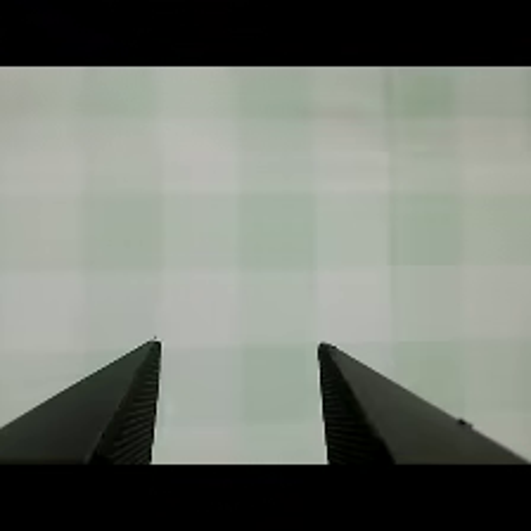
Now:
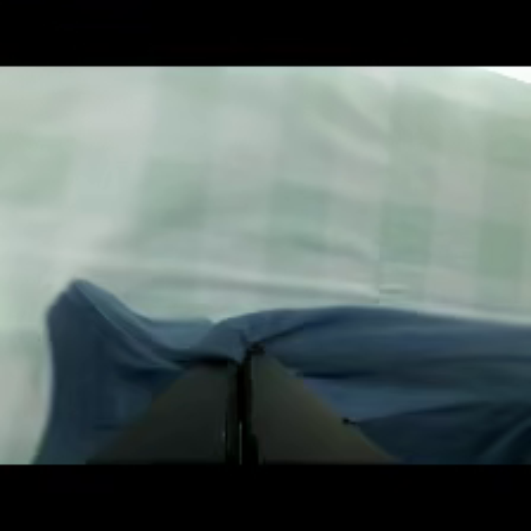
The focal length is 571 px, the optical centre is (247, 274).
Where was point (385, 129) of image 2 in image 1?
out of view
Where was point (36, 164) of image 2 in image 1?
out of view
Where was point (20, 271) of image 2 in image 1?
out of view
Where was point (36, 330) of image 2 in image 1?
out of view
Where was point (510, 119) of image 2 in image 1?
out of view
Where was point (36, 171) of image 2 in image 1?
out of view
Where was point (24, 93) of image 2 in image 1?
out of view
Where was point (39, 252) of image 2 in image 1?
out of view
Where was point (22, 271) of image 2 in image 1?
out of view
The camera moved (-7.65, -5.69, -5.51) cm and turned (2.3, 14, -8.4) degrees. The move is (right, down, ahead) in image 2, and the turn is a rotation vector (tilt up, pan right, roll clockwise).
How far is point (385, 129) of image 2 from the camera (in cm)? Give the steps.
Match in image 1: out of view, so can't triangulate
Depth ≈ 37.9 cm
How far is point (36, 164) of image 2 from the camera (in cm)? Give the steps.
Match in image 1: out of view, so can't triangulate
Depth ≈ 30.5 cm
